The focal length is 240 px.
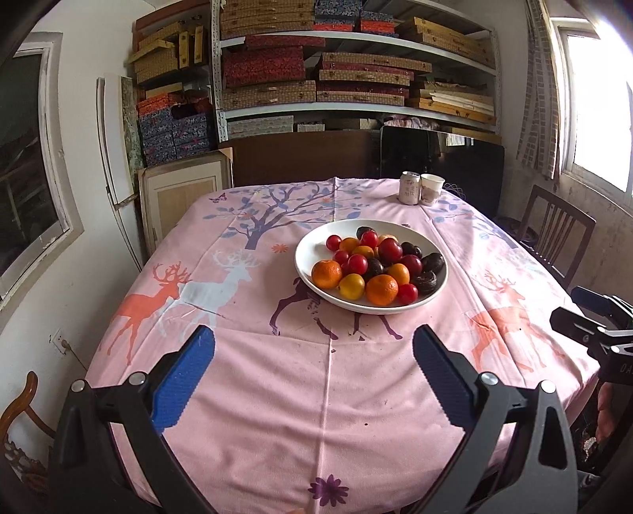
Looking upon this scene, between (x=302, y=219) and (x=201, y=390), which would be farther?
(x=302, y=219)

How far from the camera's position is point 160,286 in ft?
1.24

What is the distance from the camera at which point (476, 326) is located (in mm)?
288

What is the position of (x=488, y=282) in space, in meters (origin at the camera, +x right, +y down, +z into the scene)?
(0.326, 0.041, 0.367)

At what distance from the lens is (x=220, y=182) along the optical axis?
128.7cm

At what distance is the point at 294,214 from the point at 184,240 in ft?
0.93

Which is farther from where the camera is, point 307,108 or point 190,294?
point 307,108

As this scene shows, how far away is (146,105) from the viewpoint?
3.568ft

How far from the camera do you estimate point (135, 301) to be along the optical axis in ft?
1.09

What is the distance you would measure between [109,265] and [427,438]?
5.094 feet

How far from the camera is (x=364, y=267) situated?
0.35 meters

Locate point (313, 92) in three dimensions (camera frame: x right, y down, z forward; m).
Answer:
(0.002, -0.943, 1.135)

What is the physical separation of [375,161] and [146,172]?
4.687 feet

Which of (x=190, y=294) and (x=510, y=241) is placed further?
(x=510, y=241)

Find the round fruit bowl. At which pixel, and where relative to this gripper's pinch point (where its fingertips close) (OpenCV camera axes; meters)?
[313, 245], offset (0.000, -0.061, 0.313)

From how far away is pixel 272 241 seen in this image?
19.90 inches

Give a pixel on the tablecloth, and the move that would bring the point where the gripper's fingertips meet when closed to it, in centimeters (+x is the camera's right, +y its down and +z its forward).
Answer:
(276, 395), offset (-3.9, 11.1, 10.1)

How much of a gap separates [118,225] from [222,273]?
4.145 ft

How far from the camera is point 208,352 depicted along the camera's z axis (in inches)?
4.05
